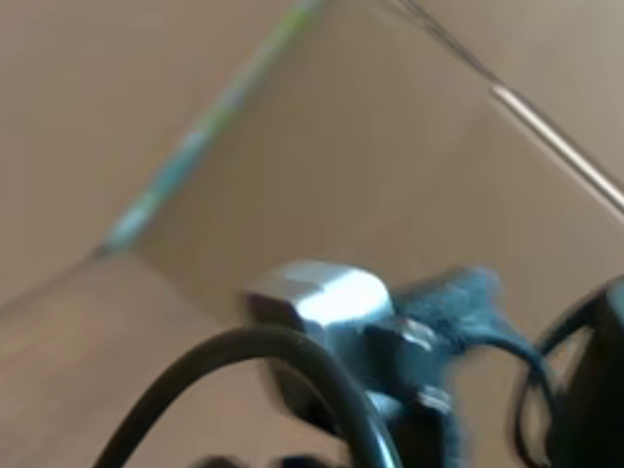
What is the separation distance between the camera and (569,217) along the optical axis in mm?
913

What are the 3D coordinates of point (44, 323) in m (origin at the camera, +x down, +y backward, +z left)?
(0.088, -0.828, 0.257)

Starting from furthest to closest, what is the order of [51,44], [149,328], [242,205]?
[242,205], [149,328], [51,44]

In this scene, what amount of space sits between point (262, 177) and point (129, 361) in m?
0.264

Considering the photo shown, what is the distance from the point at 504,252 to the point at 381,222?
0.488 feet

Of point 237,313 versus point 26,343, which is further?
point 237,313

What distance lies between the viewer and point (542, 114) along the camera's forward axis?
89.4cm

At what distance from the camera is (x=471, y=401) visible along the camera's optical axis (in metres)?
0.995

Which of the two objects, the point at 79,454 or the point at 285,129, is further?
the point at 285,129

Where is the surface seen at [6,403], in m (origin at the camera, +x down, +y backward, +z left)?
(0.142, -0.709, 0.252)

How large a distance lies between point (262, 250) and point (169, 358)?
176 millimetres

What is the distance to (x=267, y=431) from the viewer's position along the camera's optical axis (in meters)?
0.920

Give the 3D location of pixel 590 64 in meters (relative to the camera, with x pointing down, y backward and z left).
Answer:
(-0.186, -0.871, -0.304)

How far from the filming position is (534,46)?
87.9cm

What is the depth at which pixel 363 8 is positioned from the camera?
2.988ft

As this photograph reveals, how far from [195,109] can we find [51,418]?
1.089ft

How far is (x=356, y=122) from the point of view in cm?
94.2

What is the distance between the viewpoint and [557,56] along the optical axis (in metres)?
0.876

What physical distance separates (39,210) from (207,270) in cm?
36.1

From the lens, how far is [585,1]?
857 millimetres

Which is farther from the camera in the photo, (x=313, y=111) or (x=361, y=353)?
(x=313, y=111)

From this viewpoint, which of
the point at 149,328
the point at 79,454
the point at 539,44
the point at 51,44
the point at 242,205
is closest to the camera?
the point at 51,44

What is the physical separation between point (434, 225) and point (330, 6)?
0.272 m
